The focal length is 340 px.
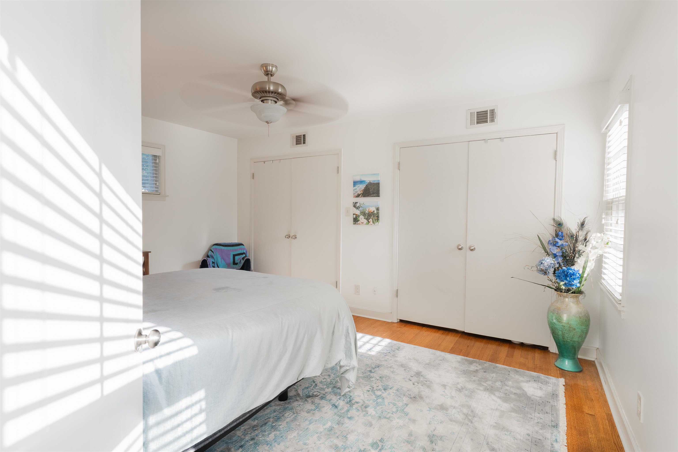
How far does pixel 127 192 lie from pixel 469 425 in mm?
2090

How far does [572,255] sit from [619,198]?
59cm

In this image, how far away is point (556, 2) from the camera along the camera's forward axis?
1.88 metres

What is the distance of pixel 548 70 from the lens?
8.86 ft

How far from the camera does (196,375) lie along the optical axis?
1.34 meters

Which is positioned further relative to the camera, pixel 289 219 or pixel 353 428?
pixel 289 219

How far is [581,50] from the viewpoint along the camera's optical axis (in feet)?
7.82

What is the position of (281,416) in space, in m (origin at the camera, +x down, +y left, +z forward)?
(1.12, 0.34, 2.01)

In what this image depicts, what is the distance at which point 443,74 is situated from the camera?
9.19ft

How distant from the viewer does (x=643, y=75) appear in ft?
6.11

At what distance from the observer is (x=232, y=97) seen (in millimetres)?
3334

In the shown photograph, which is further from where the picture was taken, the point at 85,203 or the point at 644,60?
the point at 644,60

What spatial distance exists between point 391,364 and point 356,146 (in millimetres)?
2503

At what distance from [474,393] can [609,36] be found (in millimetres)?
2493

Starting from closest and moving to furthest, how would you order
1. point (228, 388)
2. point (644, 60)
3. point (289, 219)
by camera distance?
1. point (228, 388)
2. point (644, 60)
3. point (289, 219)

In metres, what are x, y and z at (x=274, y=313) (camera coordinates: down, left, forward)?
(0.46, 0.33, 1.78)

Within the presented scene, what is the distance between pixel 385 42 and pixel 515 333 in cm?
283

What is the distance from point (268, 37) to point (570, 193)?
9.07ft

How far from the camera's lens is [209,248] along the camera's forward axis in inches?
190

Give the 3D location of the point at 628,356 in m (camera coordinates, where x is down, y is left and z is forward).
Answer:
(0.74, -1.64, 1.93)

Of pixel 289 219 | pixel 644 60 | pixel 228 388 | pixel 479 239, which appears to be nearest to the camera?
pixel 228 388

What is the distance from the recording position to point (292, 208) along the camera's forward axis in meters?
4.70

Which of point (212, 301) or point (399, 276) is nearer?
point (212, 301)
